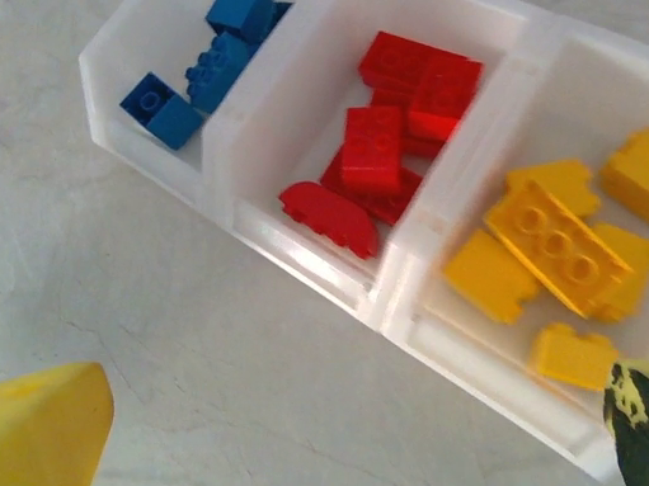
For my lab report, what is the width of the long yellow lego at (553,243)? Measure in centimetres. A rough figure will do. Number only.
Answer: 3
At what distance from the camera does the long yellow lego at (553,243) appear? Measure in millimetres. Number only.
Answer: 239
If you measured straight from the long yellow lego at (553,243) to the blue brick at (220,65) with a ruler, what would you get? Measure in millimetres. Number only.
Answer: 232
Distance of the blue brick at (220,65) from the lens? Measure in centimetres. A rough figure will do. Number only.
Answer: 33
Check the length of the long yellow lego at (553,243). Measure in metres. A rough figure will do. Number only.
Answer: 0.07
